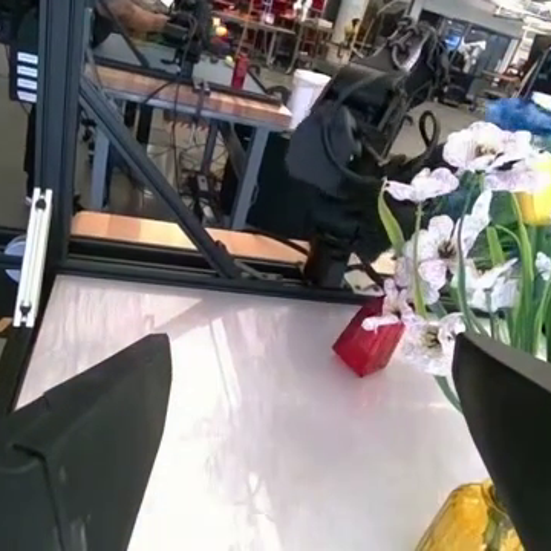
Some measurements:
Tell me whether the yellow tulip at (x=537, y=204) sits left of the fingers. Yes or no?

no

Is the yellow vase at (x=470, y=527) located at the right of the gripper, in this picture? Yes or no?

yes

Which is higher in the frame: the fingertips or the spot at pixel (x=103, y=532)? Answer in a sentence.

In the frame, the fingertips appear higher than the spot at pixel (x=103, y=532).

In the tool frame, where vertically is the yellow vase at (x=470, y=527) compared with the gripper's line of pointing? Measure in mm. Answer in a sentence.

The up/down offset of the yellow vase at (x=470, y=527) from the tool axis, in the gripper's frame, is 222mm down.

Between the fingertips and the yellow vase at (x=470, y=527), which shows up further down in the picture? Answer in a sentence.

The yellow vase at (x=470, y=527) is further down in the picture.

